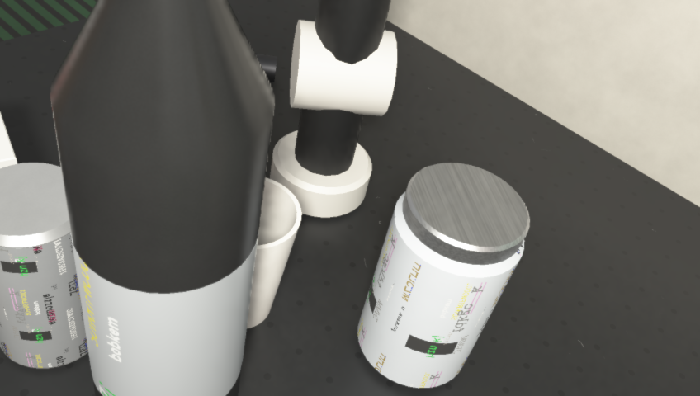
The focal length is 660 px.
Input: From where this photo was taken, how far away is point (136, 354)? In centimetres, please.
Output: 32.4
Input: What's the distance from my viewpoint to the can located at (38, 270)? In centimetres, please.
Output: 35.7
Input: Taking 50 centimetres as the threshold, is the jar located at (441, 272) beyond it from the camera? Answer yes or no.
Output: No.
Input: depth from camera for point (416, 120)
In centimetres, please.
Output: 69.7
